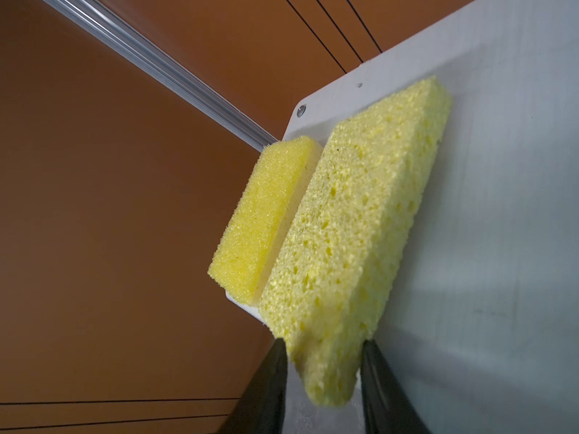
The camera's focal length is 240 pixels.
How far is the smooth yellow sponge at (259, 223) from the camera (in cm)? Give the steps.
Physical span ≈ 11.8 cm
Opposite edges: (230, 294), (295, 139)
Span in the image = √((295 − 230)² + (294 − 139)²) = 168 px
Depth = focal length × physical span / span in the image = 240 × 11.8 / 168 = 16.9 cm
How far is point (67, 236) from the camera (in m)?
0.45
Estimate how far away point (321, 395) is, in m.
0.08
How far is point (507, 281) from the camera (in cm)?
8.0
